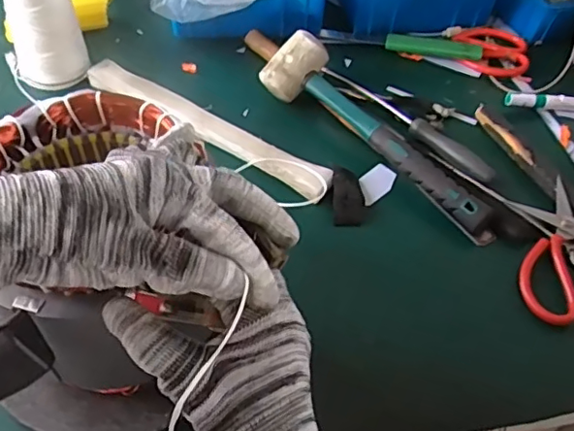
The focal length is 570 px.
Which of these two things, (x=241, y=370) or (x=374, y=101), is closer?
(x=241, y=370)

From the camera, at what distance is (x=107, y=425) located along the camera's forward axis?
1.268 ft

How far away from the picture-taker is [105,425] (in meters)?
0.387

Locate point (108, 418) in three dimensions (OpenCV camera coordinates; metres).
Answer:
(-0.123, 0.139, 0.390)

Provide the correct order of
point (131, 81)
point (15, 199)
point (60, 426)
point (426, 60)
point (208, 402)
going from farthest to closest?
point (426, 60)
point (131, 81)
point (60, 426)
point (208, 402)
point (15, 199)

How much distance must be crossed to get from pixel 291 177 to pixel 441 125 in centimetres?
19.6

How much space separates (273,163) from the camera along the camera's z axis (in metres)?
0.551

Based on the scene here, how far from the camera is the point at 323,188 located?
0.531 metres

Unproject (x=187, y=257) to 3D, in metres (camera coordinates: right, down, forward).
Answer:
(-0.045, 0.019, 0.258)

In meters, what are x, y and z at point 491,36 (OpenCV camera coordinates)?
(0.259, -0.227, 0.720)

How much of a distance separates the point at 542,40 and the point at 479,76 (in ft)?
0.375

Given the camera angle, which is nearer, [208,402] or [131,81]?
[208,402]

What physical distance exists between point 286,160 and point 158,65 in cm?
23.7

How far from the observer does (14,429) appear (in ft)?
1.261

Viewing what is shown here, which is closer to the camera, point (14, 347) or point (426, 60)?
point (14, 347)

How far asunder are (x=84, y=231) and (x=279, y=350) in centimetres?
11.2

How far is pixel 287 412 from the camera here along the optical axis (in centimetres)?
27.8

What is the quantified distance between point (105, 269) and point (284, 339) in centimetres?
9.8

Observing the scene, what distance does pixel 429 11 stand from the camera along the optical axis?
0.714m

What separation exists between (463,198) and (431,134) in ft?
0.314

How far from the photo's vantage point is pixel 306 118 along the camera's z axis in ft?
2.052

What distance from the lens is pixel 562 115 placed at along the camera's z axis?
0.644 meters

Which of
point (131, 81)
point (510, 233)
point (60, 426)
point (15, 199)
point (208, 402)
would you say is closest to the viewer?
point (15, 199)
